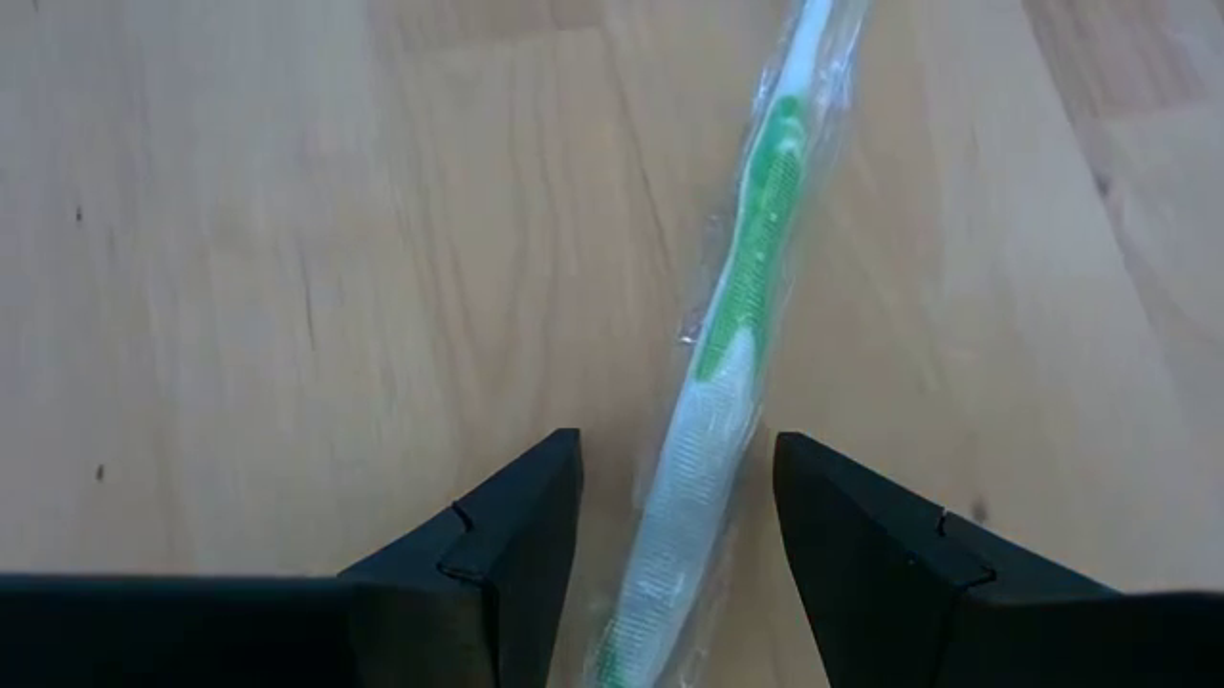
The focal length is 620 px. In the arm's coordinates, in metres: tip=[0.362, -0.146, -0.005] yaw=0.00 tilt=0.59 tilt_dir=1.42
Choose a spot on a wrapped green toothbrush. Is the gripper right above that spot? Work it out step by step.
Wrapped green toothbrush: pixel (723, 364)
Spot straight below the gripper: (674, 458)
Offset right in the image ≈ 0.009 m
Offset up in the image ≈ 0.017 m
Image right, in the arm's axes = (cos(yaw), sin(yaw)) = (cos(0.00), sin(0.00)) = (1.000, 0.000)
Image up, in the arm's axes = (-sin(yaw), cos(yaw)) = (0.000, 1.000)
Move = offset right × image right + offset up × image up = 0.009 × (1.000, 0.000) + 0.017 × (0.000, 1.000) = (0.009, 0.017) m
Target = tip + move = (0.362, -0.146) + (0.009, 0.017) = (0.371, -0.129) m
Distance to move = √(0.009² + 0.017²) = 0.019 m
Lined up (within 0.02 m)? 0.019 < 0.02, so yes
